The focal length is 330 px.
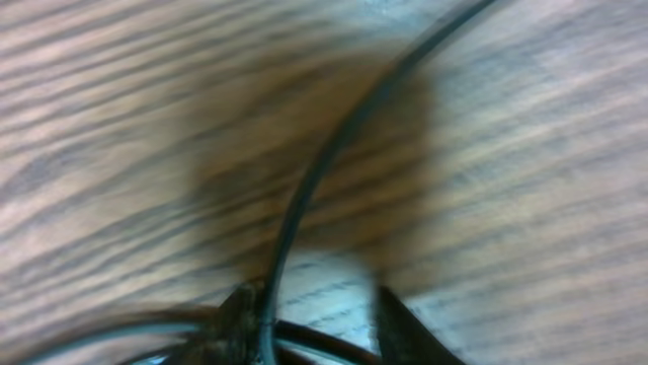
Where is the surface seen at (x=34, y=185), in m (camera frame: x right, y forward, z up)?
(-0.082, 0.093, -0.001)

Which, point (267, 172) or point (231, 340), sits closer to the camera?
point (231, 340)

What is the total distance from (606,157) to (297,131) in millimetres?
79

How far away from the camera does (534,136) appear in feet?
0.267

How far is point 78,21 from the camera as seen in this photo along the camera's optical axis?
8.0 cm

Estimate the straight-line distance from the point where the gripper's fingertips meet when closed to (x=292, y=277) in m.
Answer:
0.011

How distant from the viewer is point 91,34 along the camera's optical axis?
0.081 metres

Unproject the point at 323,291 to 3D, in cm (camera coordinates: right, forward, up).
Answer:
(0.1, 9.7, -3.3)

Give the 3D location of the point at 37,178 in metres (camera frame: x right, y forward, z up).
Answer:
(-0.081, 0.093, 0.001)

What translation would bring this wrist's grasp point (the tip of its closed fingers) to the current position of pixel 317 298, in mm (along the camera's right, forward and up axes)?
(-1, 4, 0)

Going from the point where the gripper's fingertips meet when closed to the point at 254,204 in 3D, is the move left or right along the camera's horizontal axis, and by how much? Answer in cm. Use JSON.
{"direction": "left", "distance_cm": 1.8}

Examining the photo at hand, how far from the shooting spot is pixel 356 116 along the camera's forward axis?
0.083 meters

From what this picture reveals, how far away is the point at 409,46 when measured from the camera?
0.077 metres

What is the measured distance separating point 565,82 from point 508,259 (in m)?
0.048

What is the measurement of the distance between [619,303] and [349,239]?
0.260 ft

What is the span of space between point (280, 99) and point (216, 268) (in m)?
0.053

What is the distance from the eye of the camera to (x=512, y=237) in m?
0.089

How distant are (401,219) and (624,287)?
0.217 ft

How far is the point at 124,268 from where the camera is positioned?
0.326 ft

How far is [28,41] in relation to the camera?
82 mm

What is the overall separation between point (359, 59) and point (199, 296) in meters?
0.083

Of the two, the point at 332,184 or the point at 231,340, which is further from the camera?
the point at 332,184

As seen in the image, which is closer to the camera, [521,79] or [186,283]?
[521,79]

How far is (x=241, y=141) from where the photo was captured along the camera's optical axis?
0.086m
